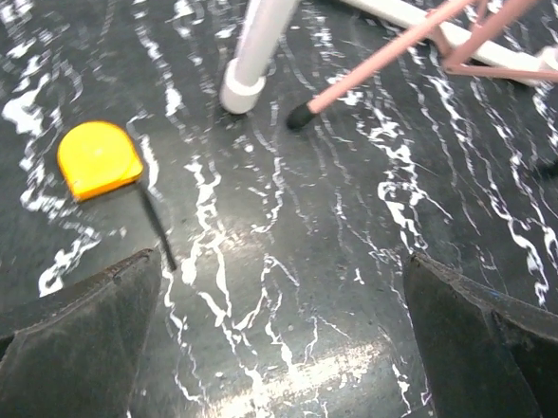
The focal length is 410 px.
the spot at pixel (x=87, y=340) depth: 97 mm
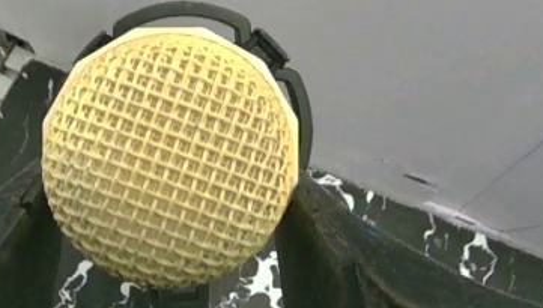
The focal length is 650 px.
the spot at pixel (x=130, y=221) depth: 112 mm
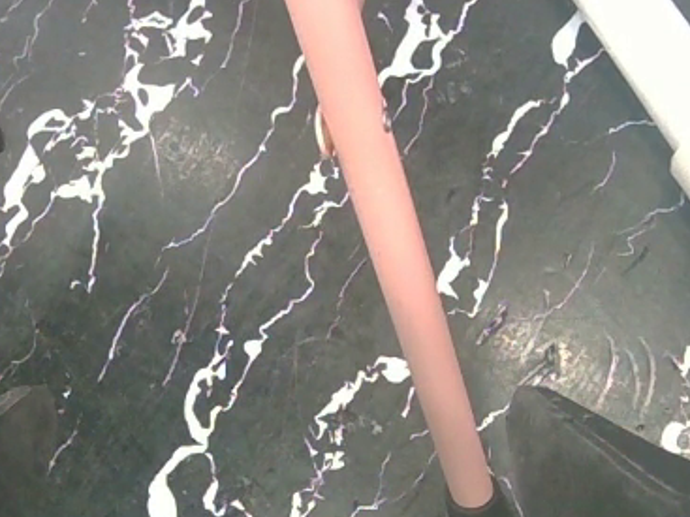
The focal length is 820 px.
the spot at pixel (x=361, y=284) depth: 308 mm
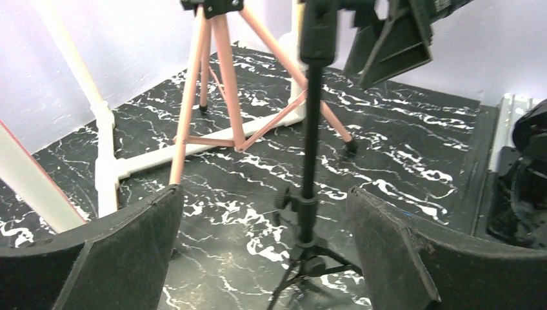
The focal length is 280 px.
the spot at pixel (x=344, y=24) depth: 687 mm
